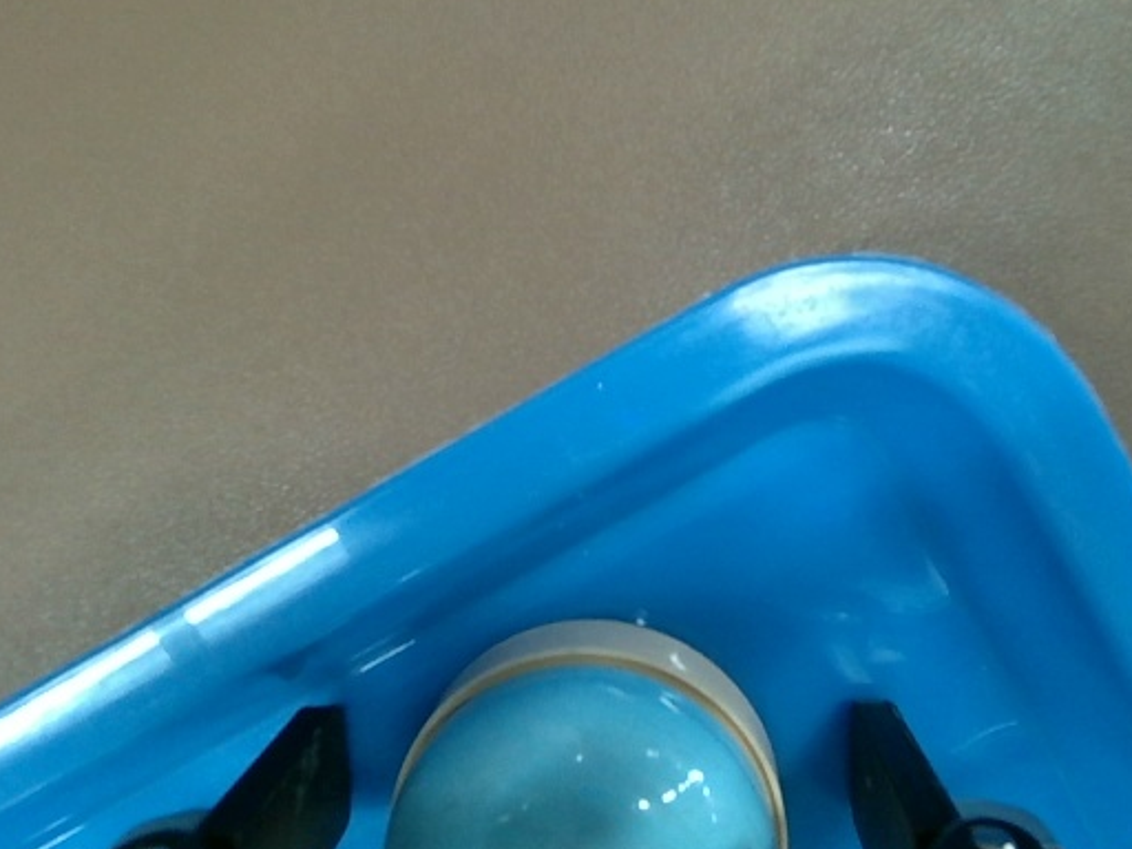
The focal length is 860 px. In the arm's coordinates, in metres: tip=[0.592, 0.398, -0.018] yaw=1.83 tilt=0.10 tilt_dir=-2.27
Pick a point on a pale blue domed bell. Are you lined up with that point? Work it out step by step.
Pale blue domed bell: pixel (609, 737)
Spot straight below the gripper: (598, 719)
Error right in the picture ≈ 0.008 m
Error up in the picture ≈ 0.017 m (as if seen from straight overhead; perspective puts the point's pixel below the landing spot)
Picture right, in the arm's axes = (cos(yaw), sin(yaw)) = (cos(1.83), sin(1.83)) = (-0.256, 0.967)
Picture up, in the arm's axes = (-sin(yaw), cos(yaw)) = (-0.967, -0.256)
Move = error right × picture right + error up × picture up = 0.008 × (-0.256, 0.967) + 0.017 × (-0.967, -0.256) = (-0.018, 0.003) m
Goal = tip + move = (0.592, 0.398) + (-0.018, 0.003) = (0.574, 0.401) m
Length of the move = √((-0.018)² + 0.003²) = 0.018 m
Lined up (within 0.02 m)? 0.018 < 0.02, so yes
